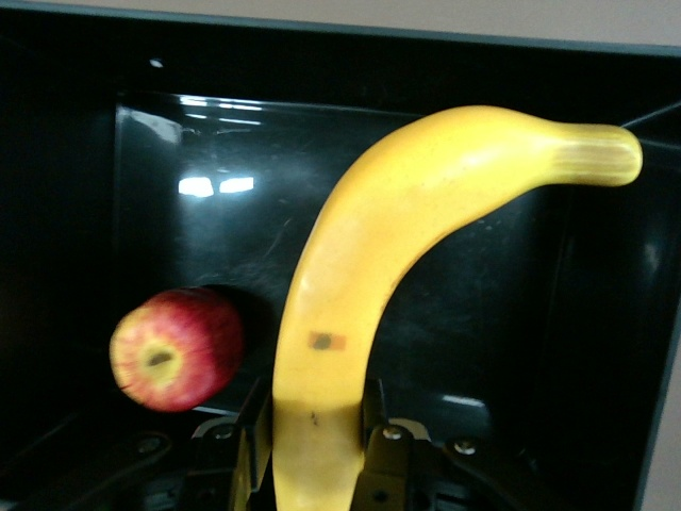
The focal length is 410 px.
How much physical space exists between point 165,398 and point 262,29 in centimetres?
19.1

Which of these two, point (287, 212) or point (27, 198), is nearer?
point (27, 198)

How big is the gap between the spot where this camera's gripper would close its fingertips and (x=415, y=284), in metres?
0.128

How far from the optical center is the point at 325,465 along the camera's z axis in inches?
5.33

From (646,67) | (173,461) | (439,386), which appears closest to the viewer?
(173,461)

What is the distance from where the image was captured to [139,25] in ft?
0.570

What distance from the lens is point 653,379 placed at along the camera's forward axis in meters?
0.176

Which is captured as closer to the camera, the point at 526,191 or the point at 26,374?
the point at 526,191

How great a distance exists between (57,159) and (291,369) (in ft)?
0.651

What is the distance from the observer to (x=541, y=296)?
263 millimetres

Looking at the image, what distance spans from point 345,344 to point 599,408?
0.523 ft

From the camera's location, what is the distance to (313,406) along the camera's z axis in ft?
0.432

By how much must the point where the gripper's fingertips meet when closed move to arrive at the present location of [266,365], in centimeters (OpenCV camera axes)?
(-4.3, 1.1, 12.2)

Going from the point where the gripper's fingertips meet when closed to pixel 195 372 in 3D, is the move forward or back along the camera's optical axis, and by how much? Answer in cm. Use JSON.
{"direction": "forward", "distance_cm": 5.8}

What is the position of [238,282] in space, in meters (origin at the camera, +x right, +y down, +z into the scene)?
(-0.071, 0.015, 0.280)

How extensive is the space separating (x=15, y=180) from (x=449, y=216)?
0.708ft

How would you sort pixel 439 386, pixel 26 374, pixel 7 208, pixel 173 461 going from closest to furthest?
1. pixel 173 461
2. pixel 7 208
3. pixel 26 374
4. pixel 439 386

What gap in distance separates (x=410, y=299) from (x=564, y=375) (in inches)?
3.97

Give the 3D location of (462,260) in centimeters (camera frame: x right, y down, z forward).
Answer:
(7.6, 0.0, 26.5)

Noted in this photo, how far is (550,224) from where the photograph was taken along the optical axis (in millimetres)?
257

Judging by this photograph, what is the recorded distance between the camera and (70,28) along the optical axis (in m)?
0.185

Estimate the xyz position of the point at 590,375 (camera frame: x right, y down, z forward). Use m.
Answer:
(0.131, 0.061, 0.218)

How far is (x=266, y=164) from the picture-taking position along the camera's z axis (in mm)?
268

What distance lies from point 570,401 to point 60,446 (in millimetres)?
300

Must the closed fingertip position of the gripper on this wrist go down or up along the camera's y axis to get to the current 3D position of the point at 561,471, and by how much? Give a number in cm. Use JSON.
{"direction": "down", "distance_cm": 5.9}

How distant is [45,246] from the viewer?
0.229 meters

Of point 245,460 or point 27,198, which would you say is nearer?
point 245,460
